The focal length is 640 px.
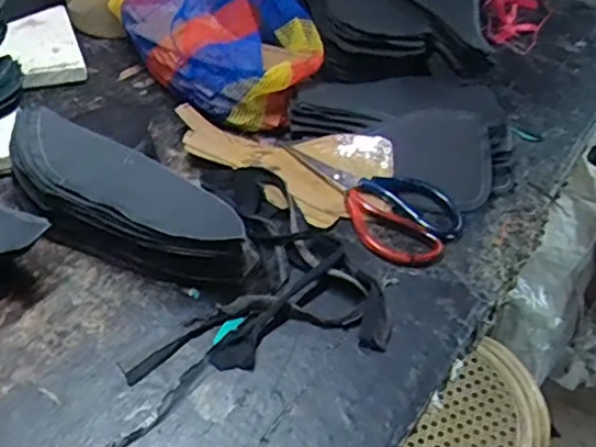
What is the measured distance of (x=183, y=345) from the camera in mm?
497

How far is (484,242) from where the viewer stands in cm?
61.7

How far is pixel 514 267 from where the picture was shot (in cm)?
59.8

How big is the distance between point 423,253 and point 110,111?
364 mm

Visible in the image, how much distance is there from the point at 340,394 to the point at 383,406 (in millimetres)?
32

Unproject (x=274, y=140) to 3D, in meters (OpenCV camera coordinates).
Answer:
(-0.025, -0.089, 0.682)

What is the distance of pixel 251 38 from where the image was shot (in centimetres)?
69.4

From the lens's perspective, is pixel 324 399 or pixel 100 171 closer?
pixel 324 399

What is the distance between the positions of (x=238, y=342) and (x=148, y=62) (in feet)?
1.239

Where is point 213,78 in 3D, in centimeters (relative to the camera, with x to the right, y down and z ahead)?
(-8.9, -15.2, 67.3)

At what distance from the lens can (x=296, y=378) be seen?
48.5 centimetres

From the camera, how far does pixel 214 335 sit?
0.505m

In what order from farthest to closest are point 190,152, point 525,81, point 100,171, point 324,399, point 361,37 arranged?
1. point 525,81
2. point 361,37
3. point 190,152
4. point 100,171
5. point 324,399

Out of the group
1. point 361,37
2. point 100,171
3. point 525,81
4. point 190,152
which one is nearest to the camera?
point 100,171

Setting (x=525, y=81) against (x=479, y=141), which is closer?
(x=479, y=141)

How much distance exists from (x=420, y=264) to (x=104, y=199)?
279 millimetres

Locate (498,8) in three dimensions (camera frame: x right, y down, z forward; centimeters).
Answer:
(28.6, -30.6, 92.1)

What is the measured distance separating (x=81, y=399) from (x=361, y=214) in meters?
0.298

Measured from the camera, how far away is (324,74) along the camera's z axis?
2.451 feet

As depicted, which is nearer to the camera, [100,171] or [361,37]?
[100,171]

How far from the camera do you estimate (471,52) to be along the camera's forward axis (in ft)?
2.386

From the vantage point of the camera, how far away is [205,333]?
0.503 meters

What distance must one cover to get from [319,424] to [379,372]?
0.065m
